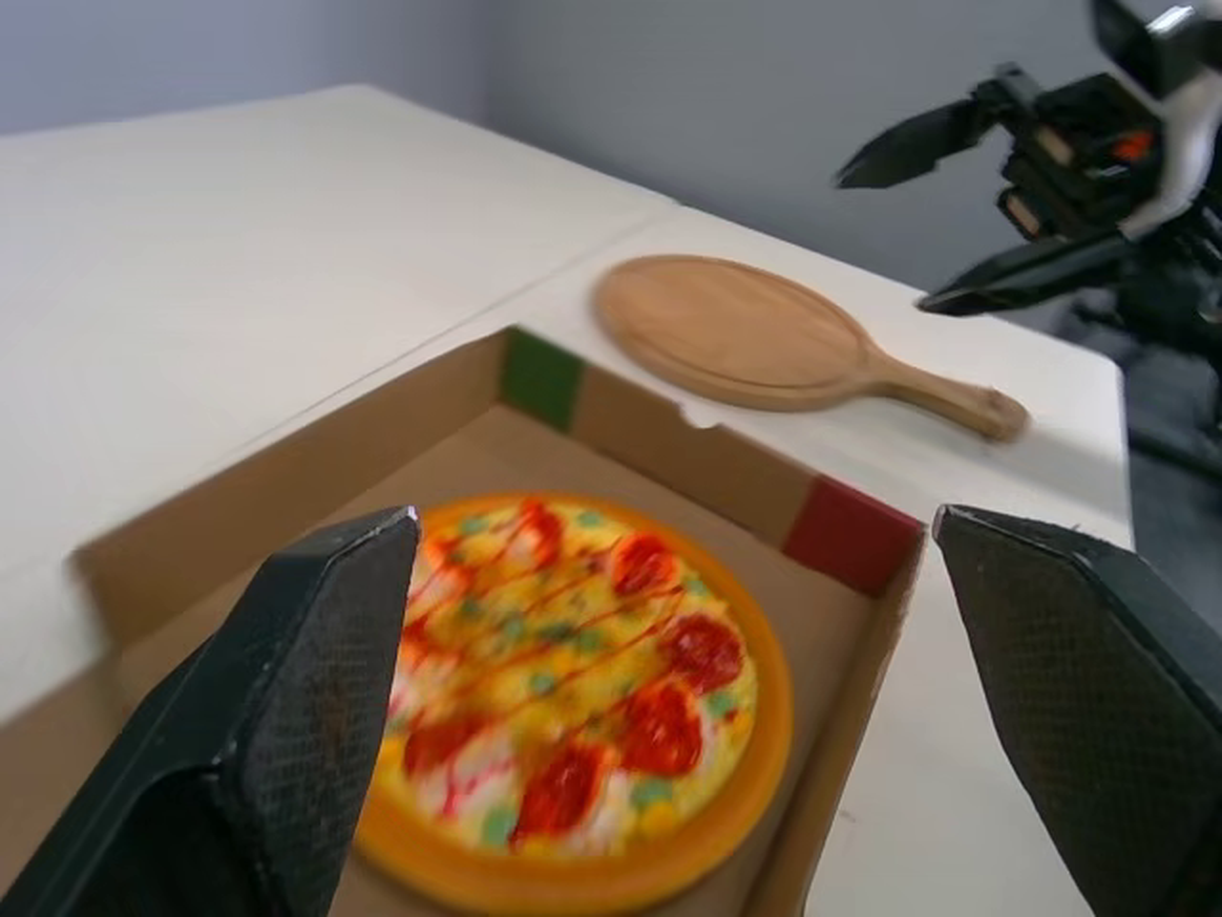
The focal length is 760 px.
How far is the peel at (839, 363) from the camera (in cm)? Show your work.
True size ≈ 28.9 cm
Opposite edges: (593, 293), (1030, 418)
Size in pixels = √((1030 − 593)² + (418 − 293)²) = 455 px
Depth = focal length × true size ÷ size in pixels = 760 × 28.9 ÷ 455 = 48.3 cm
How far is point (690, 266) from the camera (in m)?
0.56
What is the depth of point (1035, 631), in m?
0.08
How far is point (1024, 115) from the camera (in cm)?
30.6
